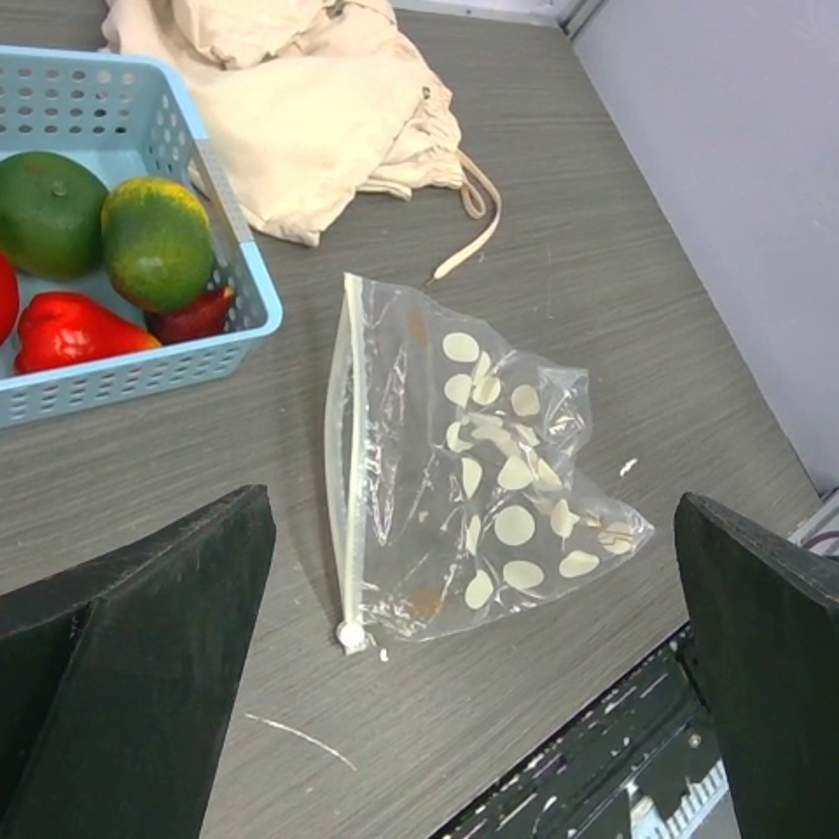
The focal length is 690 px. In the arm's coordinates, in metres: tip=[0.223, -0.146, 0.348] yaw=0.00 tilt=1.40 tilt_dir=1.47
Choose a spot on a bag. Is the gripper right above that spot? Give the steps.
Bag: at (469, 523)
Spot straight below the gripper: (188, 676)
Error right in the picture ≈ 0.159 m
Error up in the picture ≈ 0.109 m
Picture right, in the arm's axes = (cos(yaw), sin(yaw)) = (cos(0.00), sin(0.00)) = (1.000, 0.000)
Picture up, in the arm's axes = (-sin(yaw), cos(yaw)) = (0.000, 1.000)
Move = error right · picture right + error up · picture up = 0.159 · (1.000, 0.000) + 0.109 · (0.000, 1.000) = (0.159, 0.109) m
Goal = tip + move = (0.223, -0.146) + (0.159, 0.109) = (0.382, -0.037) m
Distance to move = √(0.159² + 0.109²) = 0.193 m
Lined up (within 0.02 m)? 0.193 ≥ 0.02, so no
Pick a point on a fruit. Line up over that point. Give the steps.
Fruit: at (41, 200)
Spot straight below the gripper: (188, 676)
Error right in the picture ≈ -0.145 m
Error up in the picture ≈ 0.244 m
Picture right, in the arm's axes = (cos(yaw), sin(yaw)) = (cos(0.00), sin(0.00)) = (1.000, 0.000)
Picture up, in the arm's axes = (-sin(yaw), cos(yaw)) = (0.000, 1.000)
Move = error right · picture right + error up · picture up = -0.145 · (1.000, 0.000) + 0.244 · (0.000, 1.000) = (-0.145, 0.244) m
Goal = tip + move = (0.223, -0.146) + (-0.145, 0.244) = (0.078, 0.098) m
Distance to move = √((-0.145)² + 0.244²) = 0.284 m
Lined up before moving (within 0.02 m)? 0.284 ≥ 0.02, so no
